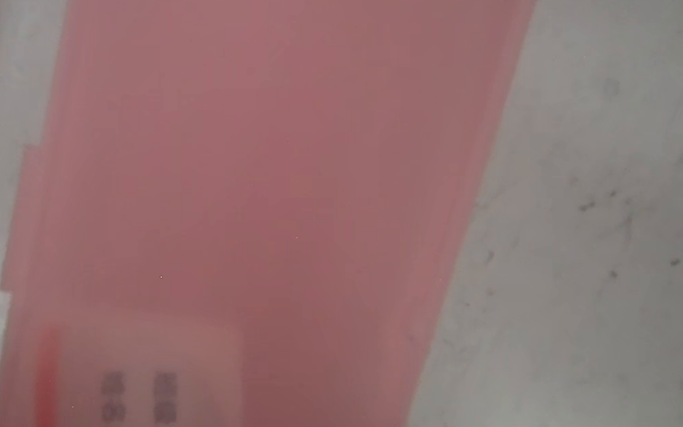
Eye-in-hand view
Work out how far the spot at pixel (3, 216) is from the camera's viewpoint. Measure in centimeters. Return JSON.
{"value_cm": 8.1}
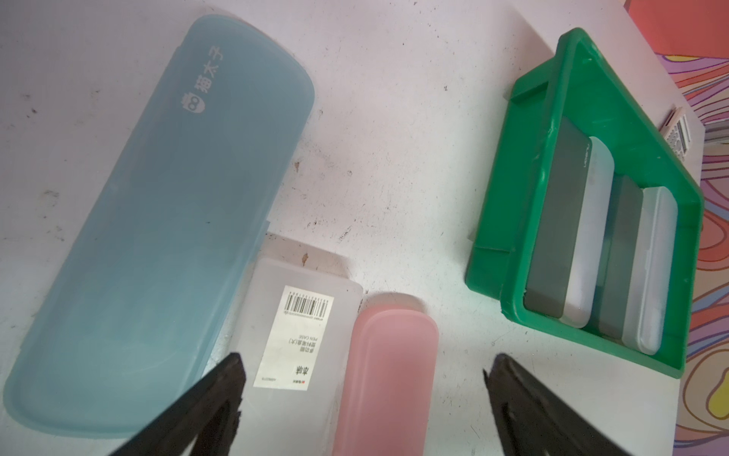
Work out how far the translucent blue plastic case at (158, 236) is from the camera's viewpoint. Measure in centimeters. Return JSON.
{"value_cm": 13.2}
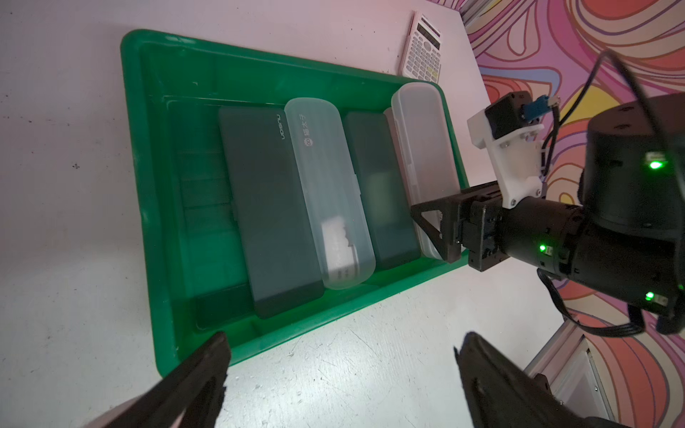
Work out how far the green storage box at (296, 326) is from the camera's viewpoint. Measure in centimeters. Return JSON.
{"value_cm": 19.6}
